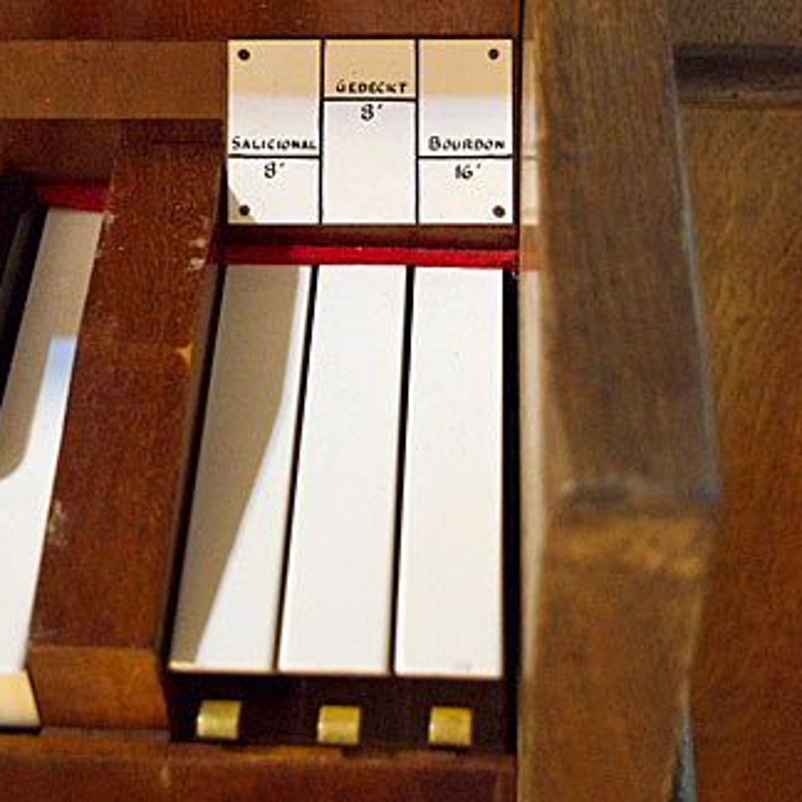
Determine the physical width of the wooden panel at pixel (127, 446). Report lengths in inches. 1.1
